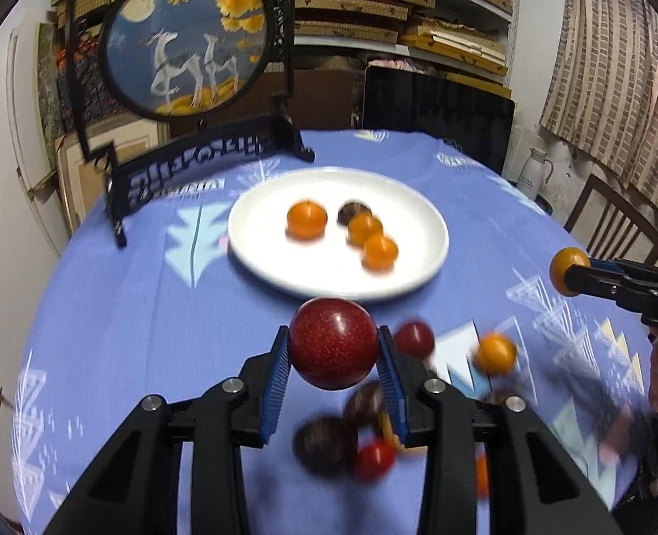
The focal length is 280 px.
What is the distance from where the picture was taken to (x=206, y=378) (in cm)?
19.5

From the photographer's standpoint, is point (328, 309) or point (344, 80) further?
point (344, 80)

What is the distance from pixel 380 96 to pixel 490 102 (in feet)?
2.264

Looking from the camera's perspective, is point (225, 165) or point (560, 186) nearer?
point (225, 165)

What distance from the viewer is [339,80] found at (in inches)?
40.59

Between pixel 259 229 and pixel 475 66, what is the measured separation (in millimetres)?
1593

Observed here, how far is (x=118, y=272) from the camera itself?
0.887ft

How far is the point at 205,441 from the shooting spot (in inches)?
2.03

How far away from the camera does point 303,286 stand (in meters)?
0.226

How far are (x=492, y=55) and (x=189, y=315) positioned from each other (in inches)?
71.33

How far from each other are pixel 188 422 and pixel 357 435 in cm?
12.4

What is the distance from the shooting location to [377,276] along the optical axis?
0.927ft

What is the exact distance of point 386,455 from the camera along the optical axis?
0.463 feet

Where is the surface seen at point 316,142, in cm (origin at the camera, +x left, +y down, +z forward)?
(3.0, -29.6, 60.3)

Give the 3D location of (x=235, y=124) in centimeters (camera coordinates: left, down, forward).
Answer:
(16.9, -25.7, 42.7)

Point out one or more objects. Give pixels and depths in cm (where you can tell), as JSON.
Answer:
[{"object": "small orange", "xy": [495, 354], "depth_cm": 19.5}, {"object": "blue tablecloth", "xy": [137, 311], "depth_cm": 23.4}, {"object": "black stand", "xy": [184, 42]}]

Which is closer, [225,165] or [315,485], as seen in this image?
[315,485]

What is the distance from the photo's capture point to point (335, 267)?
0.951 ft
